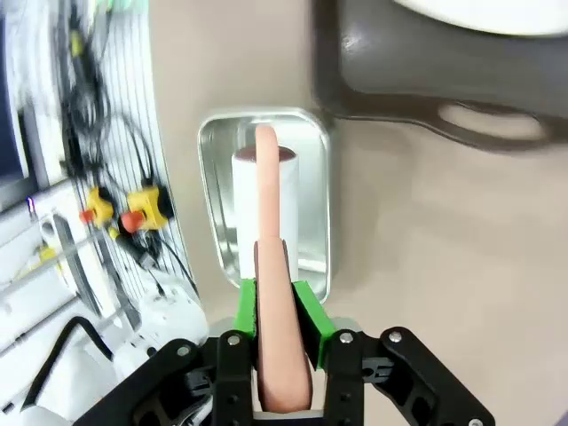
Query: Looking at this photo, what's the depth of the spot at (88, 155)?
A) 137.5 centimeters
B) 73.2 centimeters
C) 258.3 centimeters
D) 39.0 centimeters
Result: B) 73.2 centimeters
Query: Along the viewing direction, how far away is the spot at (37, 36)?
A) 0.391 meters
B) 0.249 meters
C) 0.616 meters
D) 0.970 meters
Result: C) 0.616 meters
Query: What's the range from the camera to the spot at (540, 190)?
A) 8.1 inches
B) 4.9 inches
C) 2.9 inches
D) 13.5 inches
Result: A) 8.1 inches
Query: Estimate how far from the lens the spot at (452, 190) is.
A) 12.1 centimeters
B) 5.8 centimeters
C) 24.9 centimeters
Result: C) 24.9 centimeters
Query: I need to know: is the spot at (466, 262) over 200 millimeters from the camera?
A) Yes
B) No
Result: A) Yes
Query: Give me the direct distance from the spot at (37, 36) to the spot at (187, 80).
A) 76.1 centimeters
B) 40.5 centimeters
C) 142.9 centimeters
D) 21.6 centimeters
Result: A) 76.1 centimeters
